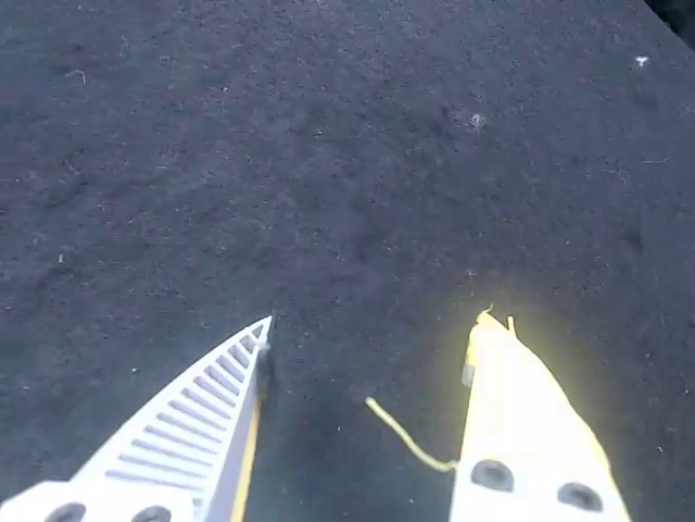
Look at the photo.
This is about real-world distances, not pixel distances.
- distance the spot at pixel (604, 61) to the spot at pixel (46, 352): 330 millimetres
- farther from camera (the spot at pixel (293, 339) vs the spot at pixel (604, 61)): the spot at pixel (604, 61)
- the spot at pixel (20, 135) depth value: 182 millimetres
